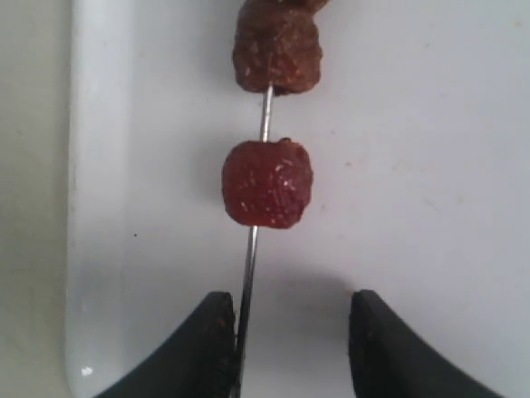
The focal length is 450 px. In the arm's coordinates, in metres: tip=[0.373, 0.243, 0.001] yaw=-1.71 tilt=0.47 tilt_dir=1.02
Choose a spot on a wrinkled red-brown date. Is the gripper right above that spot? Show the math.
Wrinkled red-brown date: pixel (266, 176)
Spot straight below the gripper: (313, 305)
Offset right in the picture ~ -0.001 m
Offset up in the picture ~ 0.041 m
Picture right, in the arm's axes = (cos(yaw), sin(yaw)) = (cos(-1.71), sin(-1.71)) = (-0.139, -0.990)
Picture up, in the arm's axes = (-sin(yaw), cos(yaw)) = (0.990, -0.139)
Move = offset right * picture right + offset up * picture up = -0.001 * (-0.139, -0.990) + 0.041 * (0.990, -0.139) = (0.041, -0.005) m
Goal = tip + move = (0.373, 0.243) + (0.041, -0.005) = (0.414, 0.238) m
Length of the move = sqrt(0.041**2 + (-0.005)**2) = 0.041 m
Lined up (within 0.02 m)? 0.041 >= 0.02, so no
